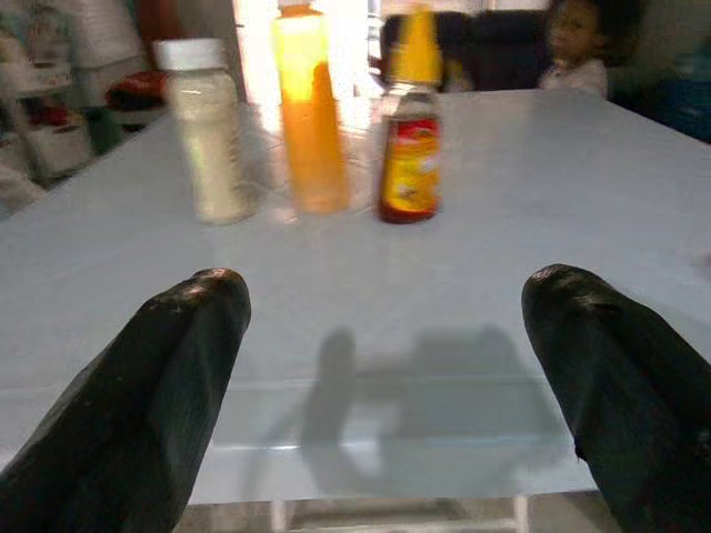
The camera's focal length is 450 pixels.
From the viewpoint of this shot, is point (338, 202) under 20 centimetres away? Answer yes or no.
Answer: No
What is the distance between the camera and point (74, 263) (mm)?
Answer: Roughly 341 millimetres from the viewpoint.
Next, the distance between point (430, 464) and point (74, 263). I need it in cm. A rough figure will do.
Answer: roughly 30 centimetres
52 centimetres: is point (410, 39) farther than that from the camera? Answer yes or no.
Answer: No
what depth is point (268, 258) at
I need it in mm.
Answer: It's about 340 millimetres away.
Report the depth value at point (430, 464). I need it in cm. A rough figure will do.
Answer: Approximately 20 centimetres.
